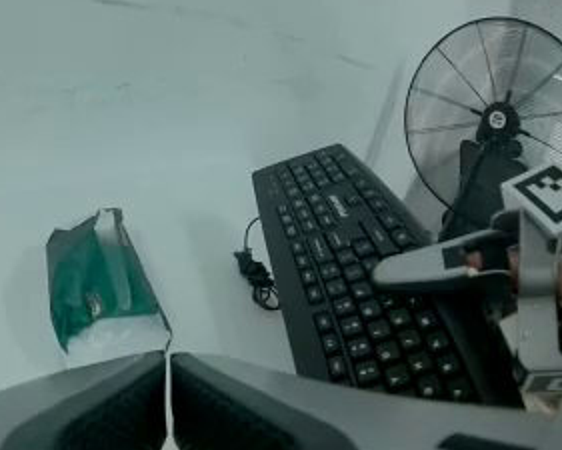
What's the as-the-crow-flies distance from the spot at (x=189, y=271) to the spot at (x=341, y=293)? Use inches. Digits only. 9.7
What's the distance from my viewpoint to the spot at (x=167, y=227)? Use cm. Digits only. 47.3
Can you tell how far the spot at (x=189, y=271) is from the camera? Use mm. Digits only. 439
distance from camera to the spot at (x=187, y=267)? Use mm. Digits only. 443
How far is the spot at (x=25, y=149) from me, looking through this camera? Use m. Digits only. 0.326
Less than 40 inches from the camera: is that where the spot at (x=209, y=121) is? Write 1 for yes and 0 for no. 1
